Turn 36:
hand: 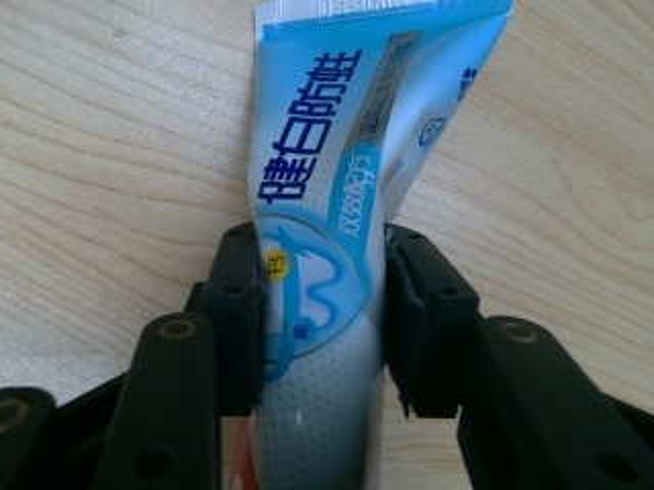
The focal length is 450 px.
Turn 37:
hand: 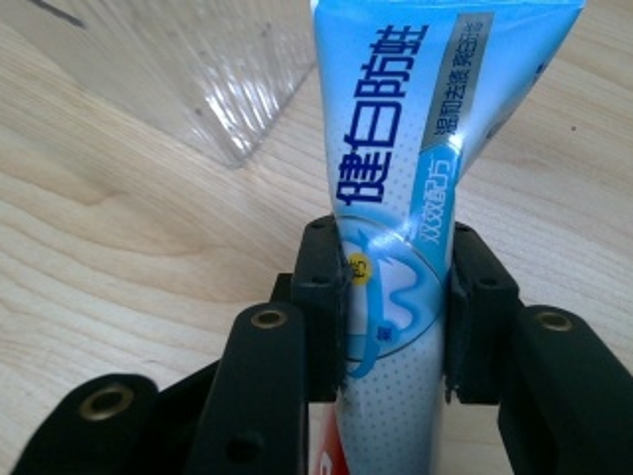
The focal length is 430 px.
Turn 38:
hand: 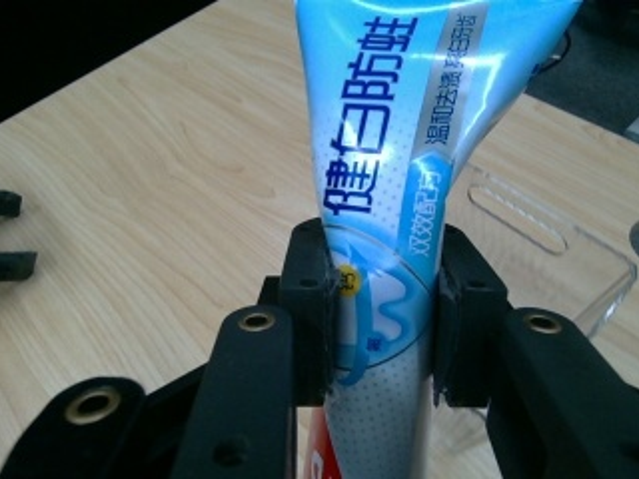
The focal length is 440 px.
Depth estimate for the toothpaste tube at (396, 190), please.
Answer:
3.3 in
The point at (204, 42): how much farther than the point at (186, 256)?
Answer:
6.3 in
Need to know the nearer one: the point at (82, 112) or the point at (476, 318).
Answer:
the point at (476, 318)
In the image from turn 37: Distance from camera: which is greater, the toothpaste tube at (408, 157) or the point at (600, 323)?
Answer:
the point at (600, 323)
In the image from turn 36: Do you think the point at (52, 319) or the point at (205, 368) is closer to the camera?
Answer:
the point at (205, 368)
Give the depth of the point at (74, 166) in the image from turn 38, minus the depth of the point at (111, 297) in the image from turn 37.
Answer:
8.7 in
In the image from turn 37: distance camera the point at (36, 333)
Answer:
7.5 in
